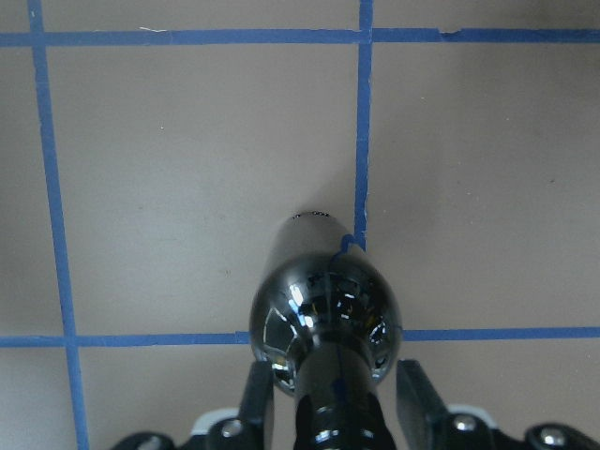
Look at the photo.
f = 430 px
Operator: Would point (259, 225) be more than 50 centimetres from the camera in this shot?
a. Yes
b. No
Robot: b
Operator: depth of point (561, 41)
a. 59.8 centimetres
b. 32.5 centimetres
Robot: b
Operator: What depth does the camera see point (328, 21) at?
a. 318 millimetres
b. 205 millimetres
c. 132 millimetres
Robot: a
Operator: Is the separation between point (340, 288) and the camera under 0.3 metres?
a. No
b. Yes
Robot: b
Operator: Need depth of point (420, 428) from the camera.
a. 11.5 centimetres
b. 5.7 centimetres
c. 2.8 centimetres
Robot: a
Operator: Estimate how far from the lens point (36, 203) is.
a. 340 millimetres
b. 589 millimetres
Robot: a
